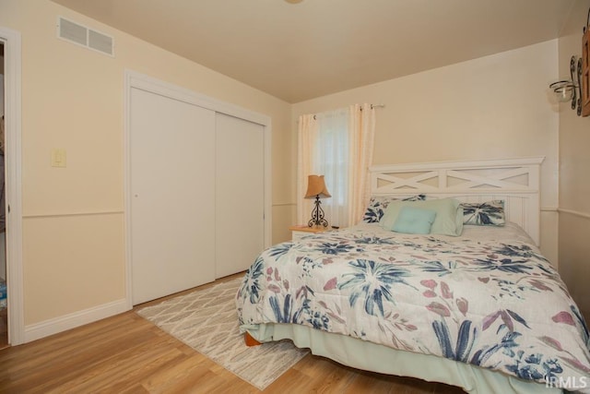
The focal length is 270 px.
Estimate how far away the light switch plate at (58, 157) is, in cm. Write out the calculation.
Opposite edges: (58, 148), (58, 167)
Actual size ≈ 14.8 cm
Apparent size = 167 - 148 = 19 px
Depth = focal length × actual size / apparent size = 270 × 14.8 / 19 = 210.3 cm
